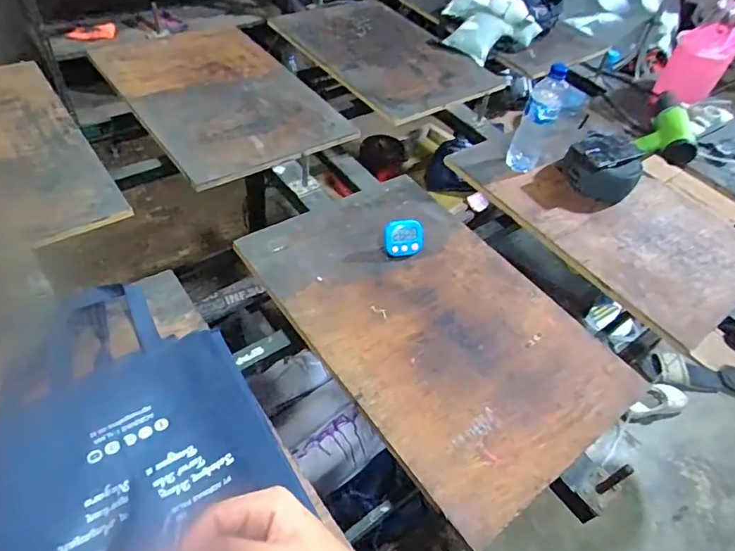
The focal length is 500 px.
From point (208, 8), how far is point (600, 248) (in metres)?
2.273

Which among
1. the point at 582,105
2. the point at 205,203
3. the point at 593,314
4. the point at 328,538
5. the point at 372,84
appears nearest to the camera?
the point at 328,538

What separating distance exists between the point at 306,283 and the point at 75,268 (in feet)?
4.679

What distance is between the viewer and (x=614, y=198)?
1031mm

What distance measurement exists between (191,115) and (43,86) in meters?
0.332

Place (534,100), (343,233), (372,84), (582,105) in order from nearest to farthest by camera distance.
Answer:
(343,233)
(534,100)
(372,84)
(582,105)

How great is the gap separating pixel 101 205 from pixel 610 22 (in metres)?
2.441

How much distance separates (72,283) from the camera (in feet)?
6.115

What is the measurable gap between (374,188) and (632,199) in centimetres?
54.7

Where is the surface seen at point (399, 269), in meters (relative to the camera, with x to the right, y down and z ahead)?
(0.055, -0.010, 0.871)

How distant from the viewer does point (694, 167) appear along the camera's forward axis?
1277 mm

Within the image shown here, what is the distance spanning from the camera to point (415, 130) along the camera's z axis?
2.206 m

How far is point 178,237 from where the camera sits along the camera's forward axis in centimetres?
216.3

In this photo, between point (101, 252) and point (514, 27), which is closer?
point (514, 27)

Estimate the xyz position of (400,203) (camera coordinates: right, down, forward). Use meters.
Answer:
(0.066, -0.146, 1.014)

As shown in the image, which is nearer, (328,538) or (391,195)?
(328,538)

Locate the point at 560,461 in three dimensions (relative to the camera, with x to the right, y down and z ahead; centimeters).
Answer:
(26.3, 25.4, 68.5)

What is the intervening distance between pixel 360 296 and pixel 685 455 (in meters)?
1.618

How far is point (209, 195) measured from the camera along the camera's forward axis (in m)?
2.142

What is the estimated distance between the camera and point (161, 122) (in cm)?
108.3

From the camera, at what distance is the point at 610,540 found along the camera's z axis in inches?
62.47

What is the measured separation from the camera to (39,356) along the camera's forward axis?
702mm

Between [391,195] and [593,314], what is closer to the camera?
[391,195]
